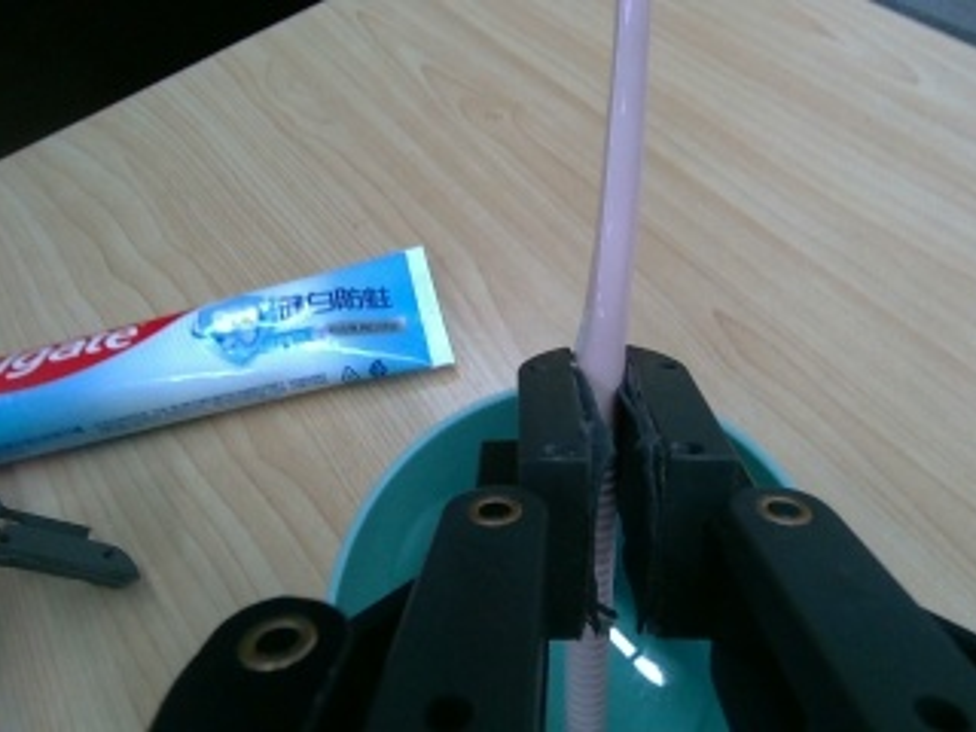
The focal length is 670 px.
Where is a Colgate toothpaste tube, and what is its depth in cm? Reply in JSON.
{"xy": [343, 327], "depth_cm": 24.9}
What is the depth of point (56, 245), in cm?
31.4
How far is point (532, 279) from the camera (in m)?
0.274
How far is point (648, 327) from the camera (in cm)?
25.7
